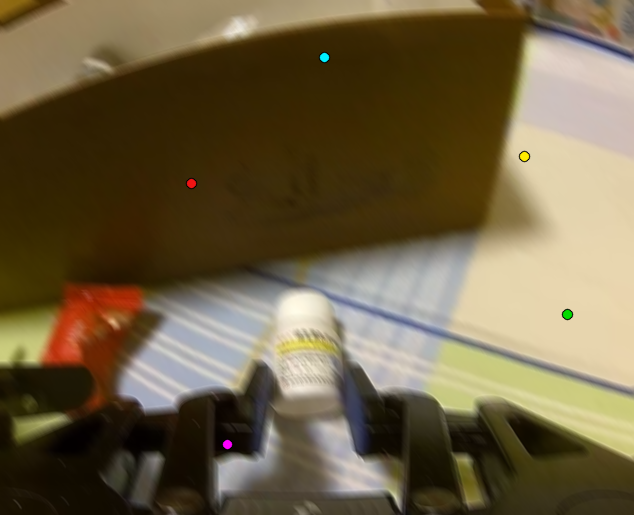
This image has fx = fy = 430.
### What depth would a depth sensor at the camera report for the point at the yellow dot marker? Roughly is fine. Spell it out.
Ten inches.

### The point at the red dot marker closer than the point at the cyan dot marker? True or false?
False.

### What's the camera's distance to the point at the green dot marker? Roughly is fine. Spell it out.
Seven inches.

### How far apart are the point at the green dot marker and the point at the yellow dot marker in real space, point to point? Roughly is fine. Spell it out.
Four inches.

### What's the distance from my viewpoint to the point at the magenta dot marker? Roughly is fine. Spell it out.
Four inches.

